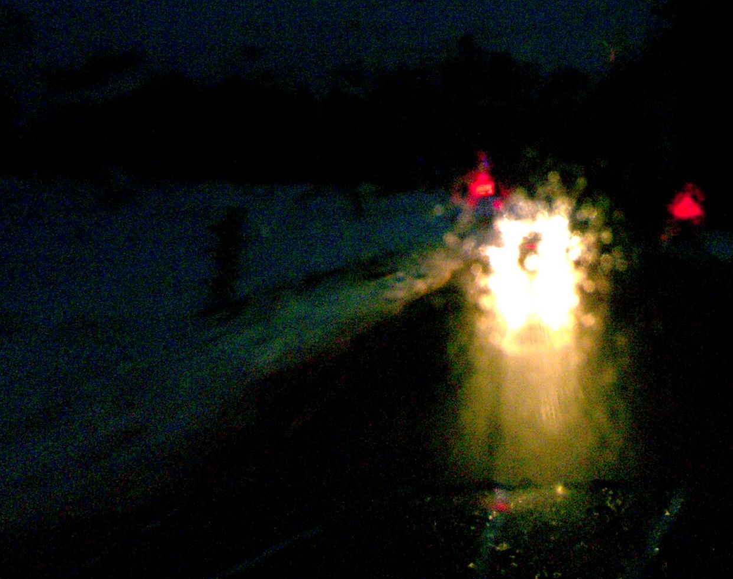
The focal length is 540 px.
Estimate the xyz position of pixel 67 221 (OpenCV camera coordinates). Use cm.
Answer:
(-1097, -283, 2414)

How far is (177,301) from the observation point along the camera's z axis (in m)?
9.85

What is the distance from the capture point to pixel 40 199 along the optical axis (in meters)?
32.5

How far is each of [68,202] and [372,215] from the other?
49.7 ft

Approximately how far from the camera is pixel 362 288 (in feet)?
34.4

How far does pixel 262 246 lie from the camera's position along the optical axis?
18.0 m

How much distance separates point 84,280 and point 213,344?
228 inches

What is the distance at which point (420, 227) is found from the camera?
28.1 metres

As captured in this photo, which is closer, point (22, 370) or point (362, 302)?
point (22, 370)

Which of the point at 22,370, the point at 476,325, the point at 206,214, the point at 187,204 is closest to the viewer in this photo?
the point at 22,370

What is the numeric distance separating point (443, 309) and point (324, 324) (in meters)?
2.24

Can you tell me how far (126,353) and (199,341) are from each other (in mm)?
709

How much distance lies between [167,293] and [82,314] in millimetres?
1848

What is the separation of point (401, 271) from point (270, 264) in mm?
3304

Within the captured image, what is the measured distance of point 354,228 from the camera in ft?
83.5

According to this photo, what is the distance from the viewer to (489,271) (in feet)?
47.2

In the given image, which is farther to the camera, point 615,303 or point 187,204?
point 187,204

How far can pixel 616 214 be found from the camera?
6635 centimetres

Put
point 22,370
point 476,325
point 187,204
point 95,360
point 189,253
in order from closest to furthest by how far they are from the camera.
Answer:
1. point 22,370
2. point 95,360
3. point 476,325
4. point 189,253
5. point 187,204

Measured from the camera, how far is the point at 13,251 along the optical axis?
15771mm

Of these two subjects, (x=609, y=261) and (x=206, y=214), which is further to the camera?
(x=206, y=214)

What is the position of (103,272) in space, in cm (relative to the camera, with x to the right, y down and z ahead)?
(-509, -45, 1274)

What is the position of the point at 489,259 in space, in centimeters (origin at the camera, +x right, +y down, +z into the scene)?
(420, -98, 1799)
